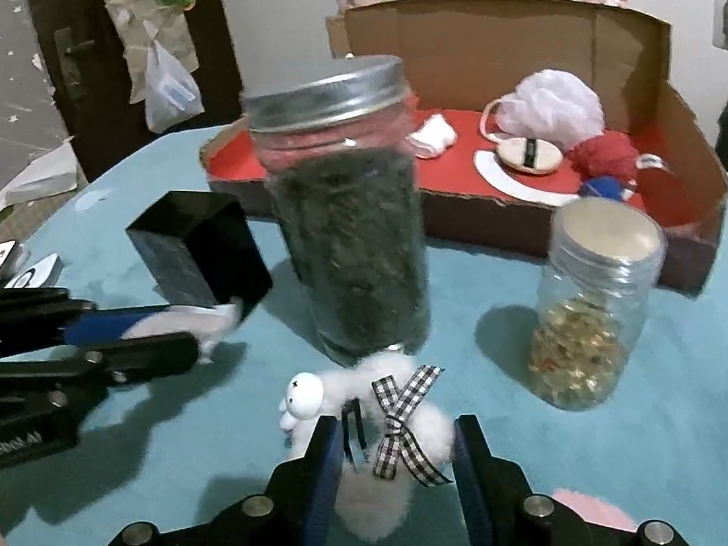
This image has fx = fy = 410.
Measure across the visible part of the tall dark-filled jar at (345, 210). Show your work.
Actual size ≈ 5.0 cm
Opposite edges: (281, 225), (417, 195)
Apparent size = sqrt((417 - 281)^2 + (225 - 195)^2) = 139 px
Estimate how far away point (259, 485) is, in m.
0.151
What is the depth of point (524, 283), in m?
0.213
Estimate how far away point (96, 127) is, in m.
0.936
